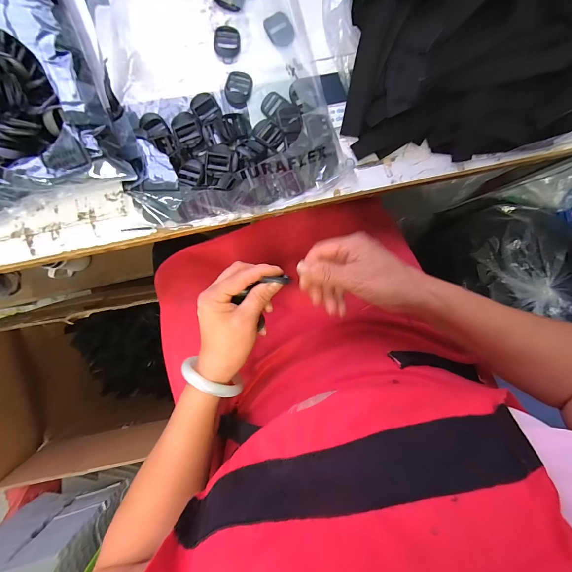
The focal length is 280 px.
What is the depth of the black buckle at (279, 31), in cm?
35.3
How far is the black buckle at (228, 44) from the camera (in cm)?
35.3
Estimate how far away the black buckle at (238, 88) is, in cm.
35.3
